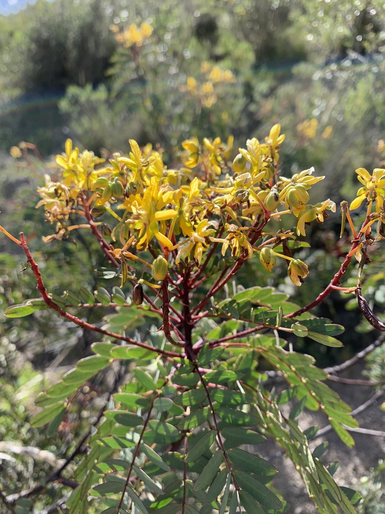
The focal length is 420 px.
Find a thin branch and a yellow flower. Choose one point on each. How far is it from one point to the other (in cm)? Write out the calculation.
Thin branch: pixel (75, 318), depth ≈ 18.6 cm
Yellow flower: pixel (151, 216), depth ≈ 16.7 cm
Difference across the image ≈ 5.6 cm
Depth difference = 18.6 − 16.7 = 1.9 cm
Total distance = √(difference across the image² + depth difference²) = √(5.6² + 1.9²) = 5.9 cm
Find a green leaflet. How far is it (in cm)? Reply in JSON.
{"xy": [257, 490], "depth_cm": 18.3}
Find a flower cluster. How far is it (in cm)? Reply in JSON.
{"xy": [185, 201], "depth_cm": 18.2}
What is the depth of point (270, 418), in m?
0.225
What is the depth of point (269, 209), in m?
0.170
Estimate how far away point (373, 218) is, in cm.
17.1
